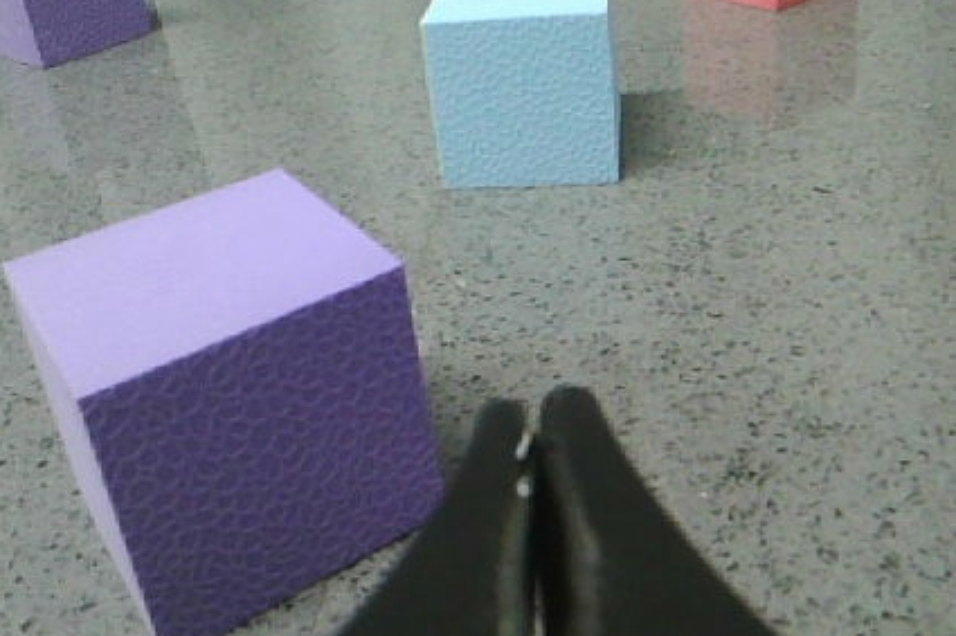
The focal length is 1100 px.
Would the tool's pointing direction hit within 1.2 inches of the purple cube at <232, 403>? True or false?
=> false
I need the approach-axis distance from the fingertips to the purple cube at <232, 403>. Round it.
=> 3 inches ahead.
